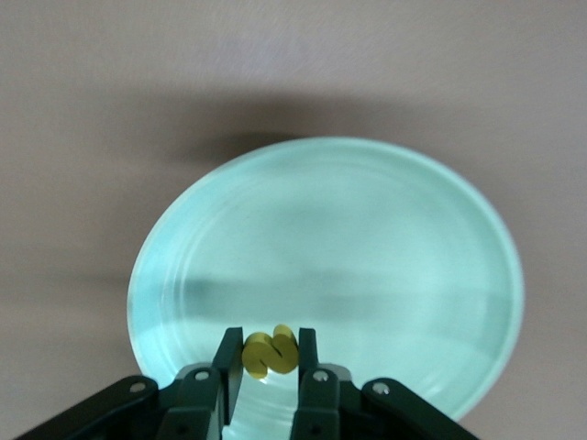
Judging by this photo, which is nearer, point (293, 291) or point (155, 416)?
point (155, 416)

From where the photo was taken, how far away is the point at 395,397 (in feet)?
0.343

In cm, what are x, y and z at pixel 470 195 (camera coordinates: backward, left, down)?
(-18.0, -8.9, -1.3)

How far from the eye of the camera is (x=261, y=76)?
164 mm

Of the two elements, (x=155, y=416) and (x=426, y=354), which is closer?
(x=155, y=416)

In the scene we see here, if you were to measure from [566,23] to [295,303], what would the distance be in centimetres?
18.7

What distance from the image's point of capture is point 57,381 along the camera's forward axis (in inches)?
8.86

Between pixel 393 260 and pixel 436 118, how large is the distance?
7.7cm

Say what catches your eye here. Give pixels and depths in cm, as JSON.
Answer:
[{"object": "green plate", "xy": [385, 238], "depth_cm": 19.1}]

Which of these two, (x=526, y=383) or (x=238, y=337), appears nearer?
(x=238, y=337)

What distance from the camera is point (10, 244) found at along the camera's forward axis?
0.192 m

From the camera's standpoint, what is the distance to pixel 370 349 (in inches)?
8.43

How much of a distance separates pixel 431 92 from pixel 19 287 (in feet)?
0.807

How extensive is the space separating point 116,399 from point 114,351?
0.428 feet

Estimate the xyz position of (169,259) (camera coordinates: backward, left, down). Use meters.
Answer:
(-0.183, 0.065, 0.020)

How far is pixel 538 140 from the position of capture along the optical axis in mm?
175

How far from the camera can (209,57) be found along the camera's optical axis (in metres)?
0.161

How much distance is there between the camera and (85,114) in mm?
170
